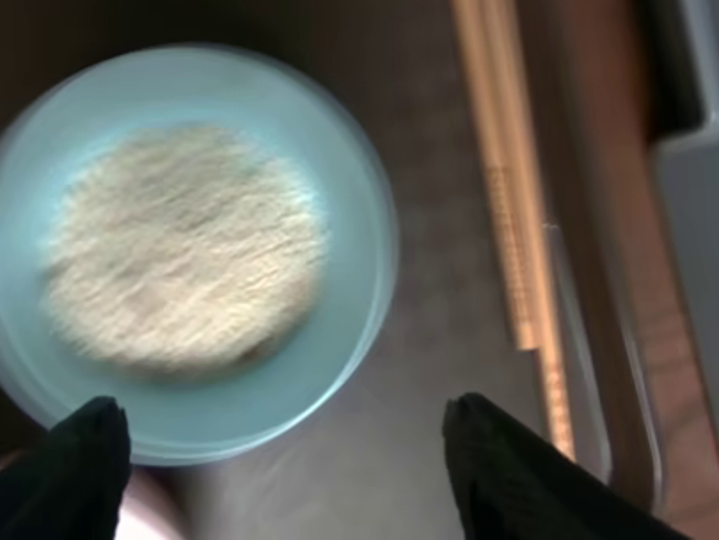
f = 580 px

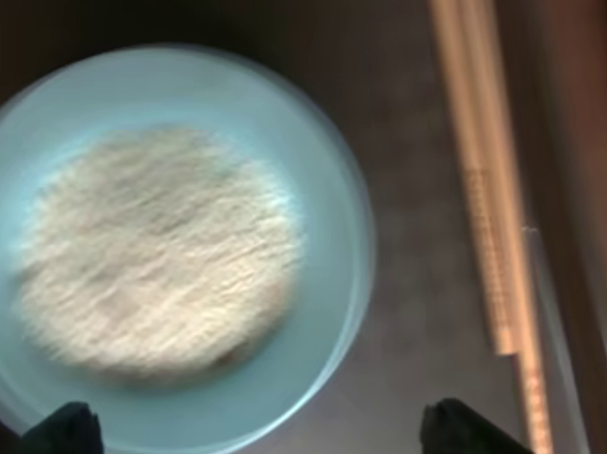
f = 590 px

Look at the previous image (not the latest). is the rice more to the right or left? left
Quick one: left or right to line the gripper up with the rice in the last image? left
